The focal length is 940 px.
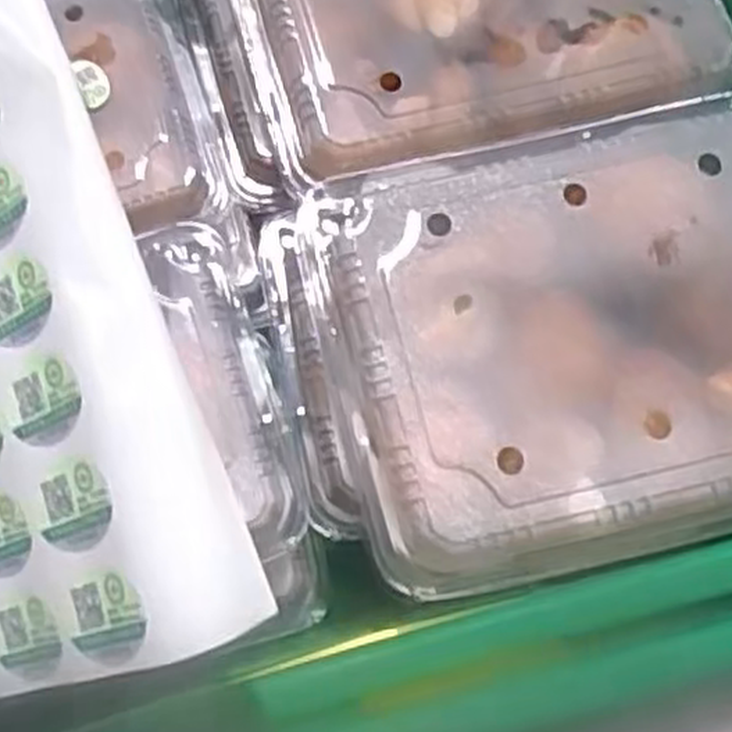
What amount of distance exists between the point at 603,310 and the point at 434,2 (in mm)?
128

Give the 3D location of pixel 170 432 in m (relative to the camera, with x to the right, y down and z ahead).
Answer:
(-0.038, 0.012, 0.179)

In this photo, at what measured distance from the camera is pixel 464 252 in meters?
0.295

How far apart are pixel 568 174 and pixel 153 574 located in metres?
0.189

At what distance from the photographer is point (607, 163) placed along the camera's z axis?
30.2 centimetres

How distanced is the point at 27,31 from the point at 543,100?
0.191 m

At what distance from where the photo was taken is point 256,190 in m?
0.398

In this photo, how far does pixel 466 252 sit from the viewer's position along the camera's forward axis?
29.5 cm

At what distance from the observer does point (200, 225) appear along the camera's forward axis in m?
0.379

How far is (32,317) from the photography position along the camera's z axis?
18.4 centimetres

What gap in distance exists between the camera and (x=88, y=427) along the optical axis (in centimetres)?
17.9

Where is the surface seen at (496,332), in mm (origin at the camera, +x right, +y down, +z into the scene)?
(40, -12, 308)

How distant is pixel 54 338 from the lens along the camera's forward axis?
18.1 centimetres

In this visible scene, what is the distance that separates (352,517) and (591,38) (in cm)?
19.5

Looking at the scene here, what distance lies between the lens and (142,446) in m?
0.177

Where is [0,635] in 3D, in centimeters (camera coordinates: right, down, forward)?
(-7.8, 5.6, 20.3)
